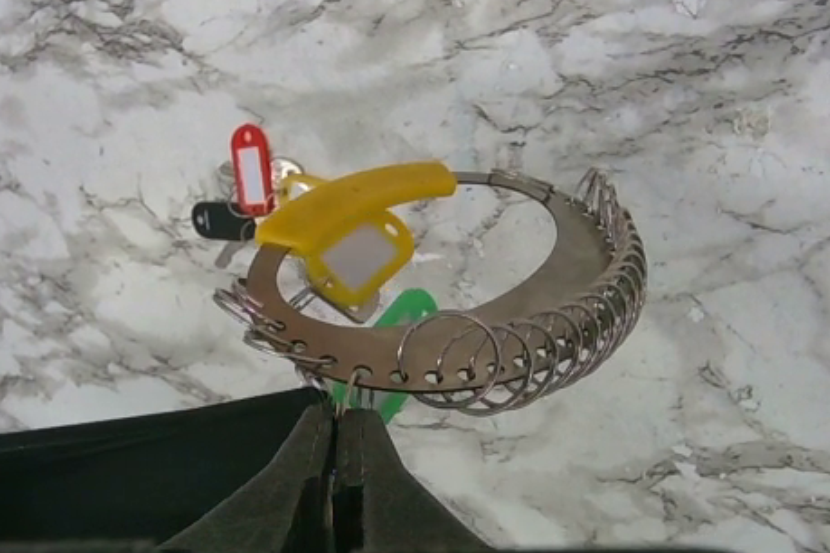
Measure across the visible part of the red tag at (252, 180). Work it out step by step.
Actual size ≈ 4.7 cm
Edge pixels: (248, 125), (256, 215)
Size in the image = sqrt((256 - 248)^2 + (215 - 125)^2) = 90 px
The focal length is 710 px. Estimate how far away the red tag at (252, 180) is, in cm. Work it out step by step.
Distance = focal length * actual size / size in the image = 710 * 4.7 / 90 = 37.1 cm
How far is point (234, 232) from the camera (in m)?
0.40
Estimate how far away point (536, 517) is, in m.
0.38
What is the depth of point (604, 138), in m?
0.29
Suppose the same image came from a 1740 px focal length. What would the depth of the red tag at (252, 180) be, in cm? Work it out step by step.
Distance = focal length * actual size / size in the image = 1740 * 4.7 / 90 = 90.9 cm
